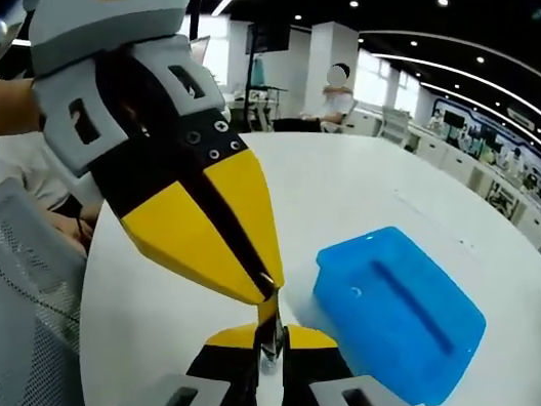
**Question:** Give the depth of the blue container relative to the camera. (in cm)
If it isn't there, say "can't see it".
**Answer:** Looks like 18.1 cm.

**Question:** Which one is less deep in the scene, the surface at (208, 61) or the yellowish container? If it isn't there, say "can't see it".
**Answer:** can't see it

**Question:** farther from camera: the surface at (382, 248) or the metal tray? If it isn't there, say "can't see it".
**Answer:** can't see it

